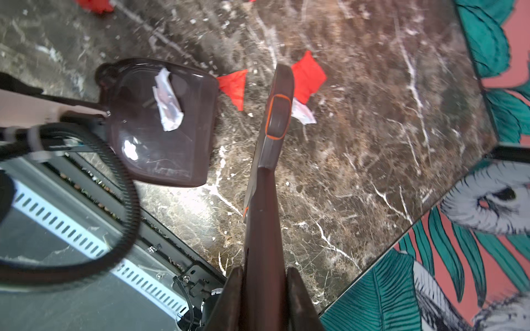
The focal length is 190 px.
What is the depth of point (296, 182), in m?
0.393
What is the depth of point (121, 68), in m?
0.238
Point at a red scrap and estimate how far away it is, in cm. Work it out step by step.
Position in the image: (308, 72)
Endpoints: (292, 65), (318, 88)
Size in pixels = sqrt((318 - 292)^2 + (88 - 65)^2) = 35 px
Physical size: about 6.4 cm
Distance = focal length * physical size / size in pixels = 190 * 6.4 / 35 = 34.7 cm
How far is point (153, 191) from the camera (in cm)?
34.1
